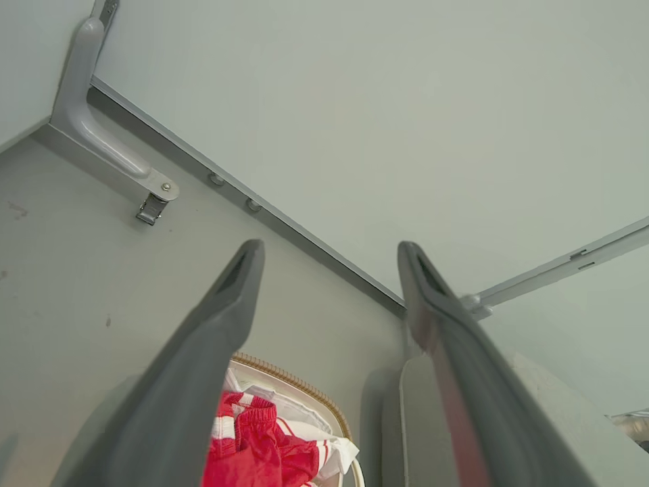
[request] I need to know which of the basket at pixel (293, 382) and the clothing at pixel (257, 446) is farther from the camera.
[reply] The basket.
[request] How much distance separates the camera from the wall at pixel (395, 102)?
[reply] Roughly 0.526 meters.
[request] From where this photo was taken, how far away is the spot at (406, 226)?
[reply] Roughly 0.712 meters.
